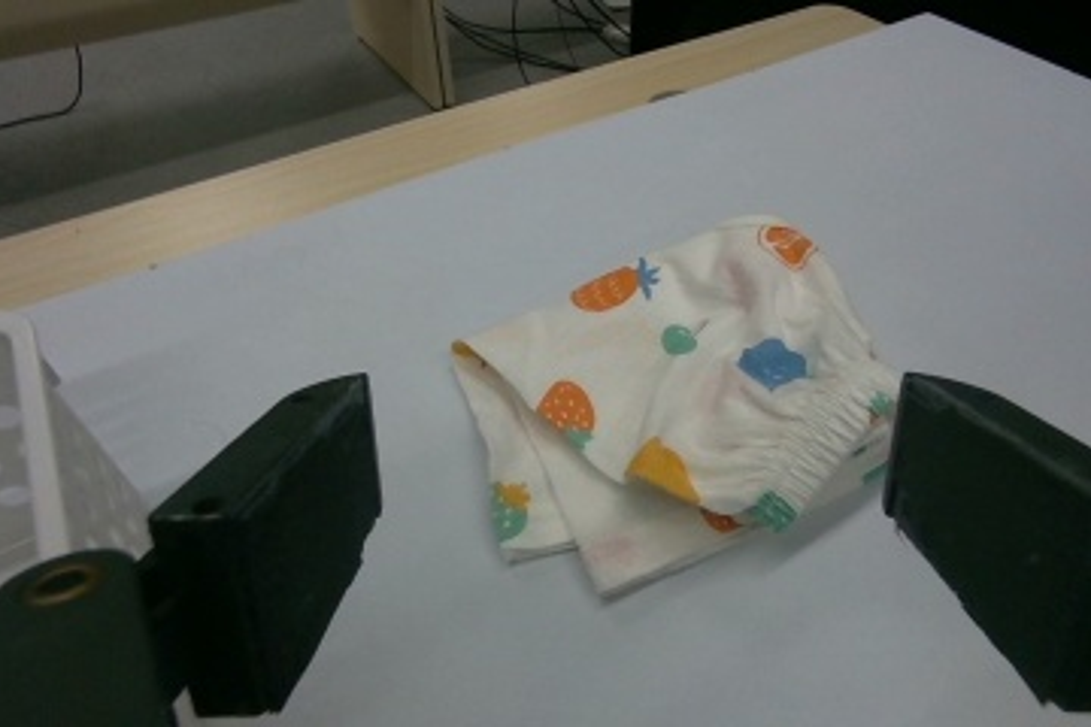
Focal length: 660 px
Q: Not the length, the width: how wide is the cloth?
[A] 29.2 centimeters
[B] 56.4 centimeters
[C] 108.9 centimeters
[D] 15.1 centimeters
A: D
